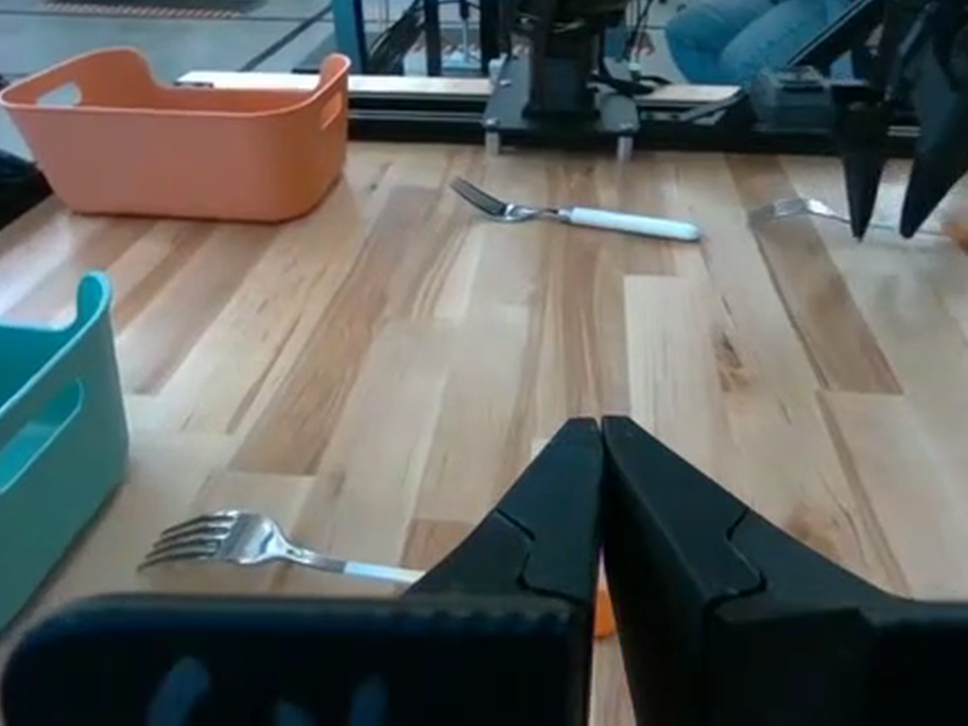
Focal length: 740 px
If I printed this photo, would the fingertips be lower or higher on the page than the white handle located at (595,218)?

Lower.

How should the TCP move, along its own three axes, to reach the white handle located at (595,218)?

26 mm to the right, then 44 mm down, then 385 mm forward.

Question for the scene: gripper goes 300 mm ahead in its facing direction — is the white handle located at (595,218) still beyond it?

Yep.

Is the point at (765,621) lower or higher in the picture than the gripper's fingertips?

Lower.

